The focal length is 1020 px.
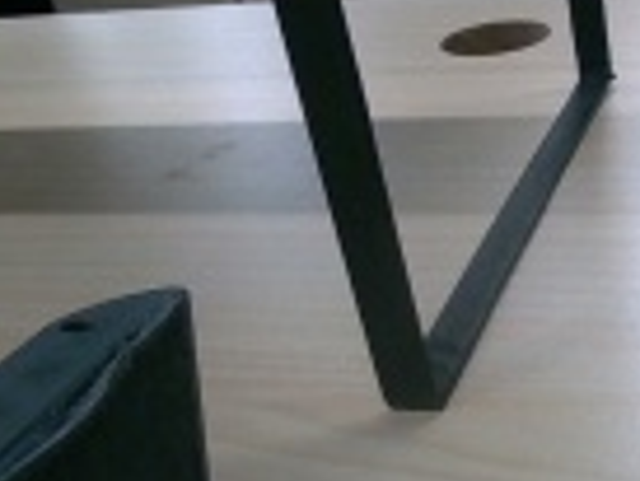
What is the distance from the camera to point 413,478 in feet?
0.52

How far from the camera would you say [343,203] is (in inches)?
5.86

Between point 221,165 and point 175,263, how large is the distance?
6.1cm

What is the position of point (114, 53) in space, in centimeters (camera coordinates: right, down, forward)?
(-8.1, -7.6, 44.3)

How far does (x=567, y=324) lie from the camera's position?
18.6 centimetres

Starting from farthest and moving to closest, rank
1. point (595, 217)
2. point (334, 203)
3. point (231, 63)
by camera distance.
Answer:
point (231, 63) > point (595, 217) > point (334, 203)

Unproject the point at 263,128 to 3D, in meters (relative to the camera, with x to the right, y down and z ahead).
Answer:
(-0.016, -0.034, 0.325)

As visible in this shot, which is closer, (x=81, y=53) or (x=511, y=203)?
(x=511, y=203)

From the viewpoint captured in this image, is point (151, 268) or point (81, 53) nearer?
point (151, 268)

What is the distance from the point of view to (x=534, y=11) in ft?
1.28

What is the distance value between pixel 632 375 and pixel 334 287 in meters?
0.07

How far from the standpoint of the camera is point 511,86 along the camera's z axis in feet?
1.04

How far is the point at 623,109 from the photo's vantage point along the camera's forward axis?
10.87 inches

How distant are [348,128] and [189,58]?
0.28 metres

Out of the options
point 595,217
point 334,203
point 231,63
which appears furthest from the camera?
point 231,63

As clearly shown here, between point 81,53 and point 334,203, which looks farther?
point 81,53

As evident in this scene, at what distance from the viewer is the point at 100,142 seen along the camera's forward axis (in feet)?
1.12

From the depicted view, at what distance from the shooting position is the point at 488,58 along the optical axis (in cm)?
34.7

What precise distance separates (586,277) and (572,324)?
0.057 feet

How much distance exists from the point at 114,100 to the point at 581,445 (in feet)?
0.87

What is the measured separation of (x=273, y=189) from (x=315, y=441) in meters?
0.12

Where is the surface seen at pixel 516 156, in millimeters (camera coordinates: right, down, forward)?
(52, -22, 267)

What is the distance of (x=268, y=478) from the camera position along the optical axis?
0.548 ft
